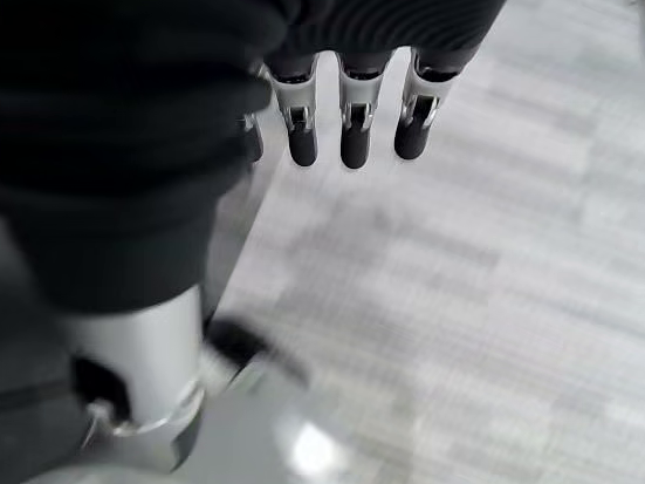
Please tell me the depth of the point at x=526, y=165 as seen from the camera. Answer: 25.4in
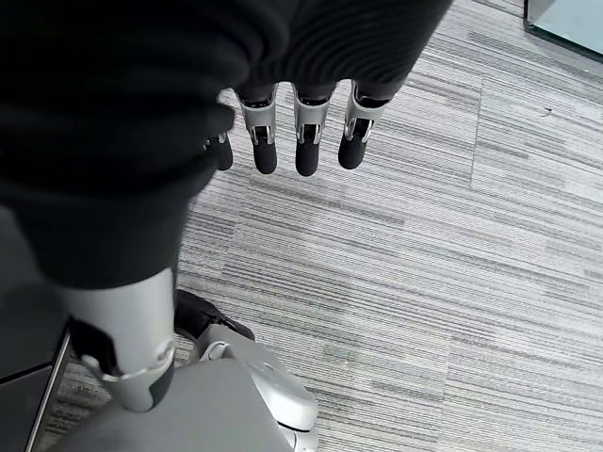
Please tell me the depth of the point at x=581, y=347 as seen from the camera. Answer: 22.4in
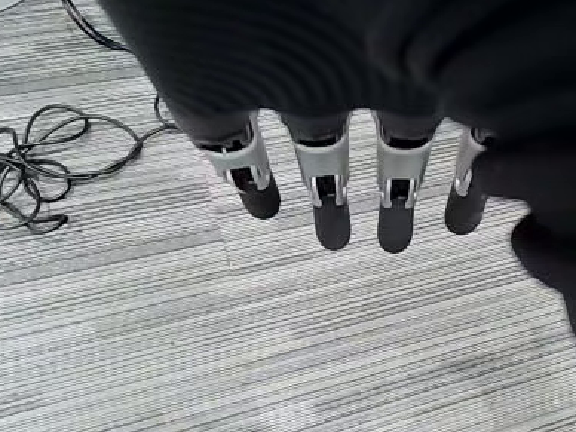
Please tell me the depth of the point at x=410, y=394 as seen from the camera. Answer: 22.2in
